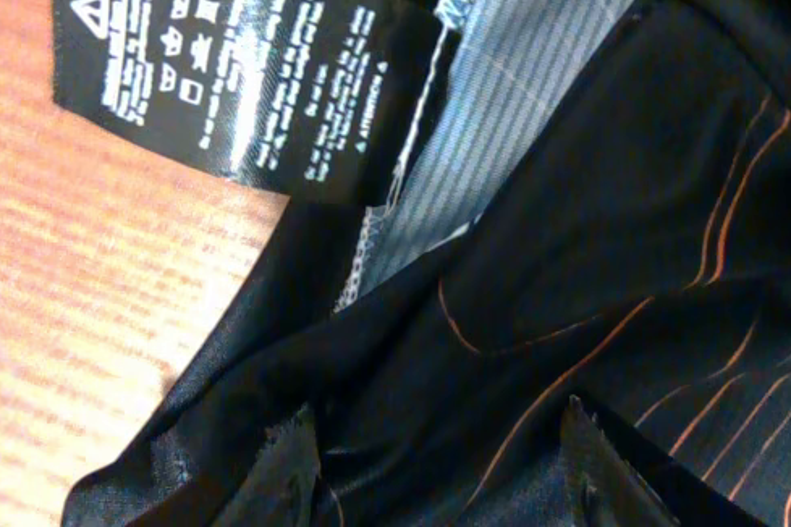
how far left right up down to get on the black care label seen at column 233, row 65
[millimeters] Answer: 26 millimetres left; 62 millimetres up.
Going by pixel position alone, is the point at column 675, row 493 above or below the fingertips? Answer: Below.
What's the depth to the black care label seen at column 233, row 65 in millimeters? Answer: 69 millimetres.
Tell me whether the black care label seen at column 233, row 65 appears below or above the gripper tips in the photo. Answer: Above.
